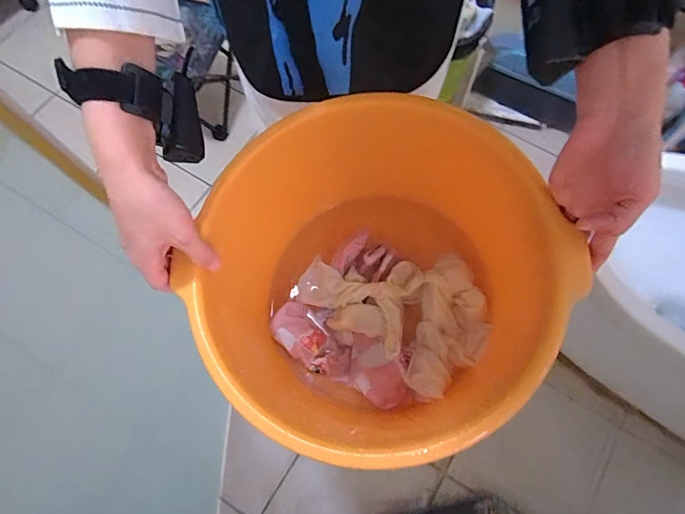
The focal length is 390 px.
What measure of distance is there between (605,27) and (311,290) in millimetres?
410

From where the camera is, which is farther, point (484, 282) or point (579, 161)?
point (484, 282)

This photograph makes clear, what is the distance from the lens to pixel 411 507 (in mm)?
811

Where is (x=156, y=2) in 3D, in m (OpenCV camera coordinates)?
(-0.136, -0.188, 0.317)

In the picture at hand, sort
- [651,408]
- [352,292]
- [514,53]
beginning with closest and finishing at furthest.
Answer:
[352,292], [651,408], [514,53]

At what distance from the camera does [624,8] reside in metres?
0.267

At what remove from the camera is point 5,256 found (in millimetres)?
1489

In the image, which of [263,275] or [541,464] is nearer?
[263,275]

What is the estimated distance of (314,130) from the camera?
497 mm

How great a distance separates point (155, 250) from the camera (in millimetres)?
345

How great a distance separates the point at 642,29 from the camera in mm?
266

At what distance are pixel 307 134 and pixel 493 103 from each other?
0.924m

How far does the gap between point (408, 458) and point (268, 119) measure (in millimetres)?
495

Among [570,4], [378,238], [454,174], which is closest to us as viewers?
[570,4]

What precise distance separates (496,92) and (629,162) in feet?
3.431

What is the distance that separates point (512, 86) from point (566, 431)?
3.193 feet

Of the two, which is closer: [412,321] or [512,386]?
[512,386]

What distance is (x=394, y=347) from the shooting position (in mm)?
493

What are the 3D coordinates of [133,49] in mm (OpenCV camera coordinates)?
(-148, -147, 304)

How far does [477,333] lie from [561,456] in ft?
2.036

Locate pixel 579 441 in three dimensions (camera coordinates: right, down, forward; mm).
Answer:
(573, 445, 880)

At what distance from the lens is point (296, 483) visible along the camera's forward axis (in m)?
0.847

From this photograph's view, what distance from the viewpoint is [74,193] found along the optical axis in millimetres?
1243
